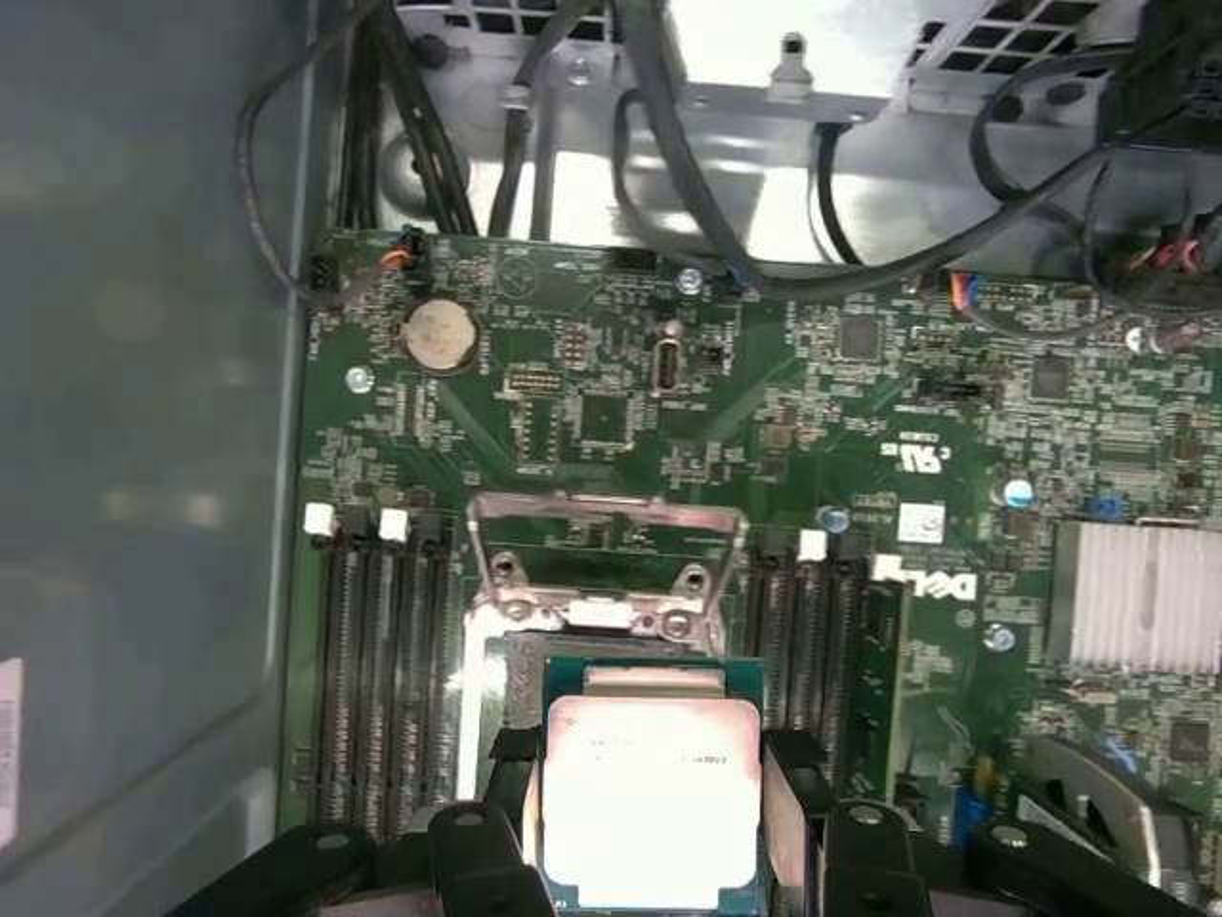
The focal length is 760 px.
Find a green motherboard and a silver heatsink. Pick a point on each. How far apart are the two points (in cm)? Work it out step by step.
Green motherboard: at (867, 421), depth ≈ 22.5 cm
Silver heatsink: at (1135, 587), depth ≈ 21.5 cm
Gap in the image plane ≈ 8.8 cm
Depth gap = 22.5 − 21.5 = 1.0 cm
Distance = √(gap in the image plane² + depth gap²) = √(8.8² + 1.0²) = 8.9 cm
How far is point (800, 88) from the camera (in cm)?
14.3
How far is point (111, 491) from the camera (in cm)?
14.1
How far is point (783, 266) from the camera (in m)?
0.23
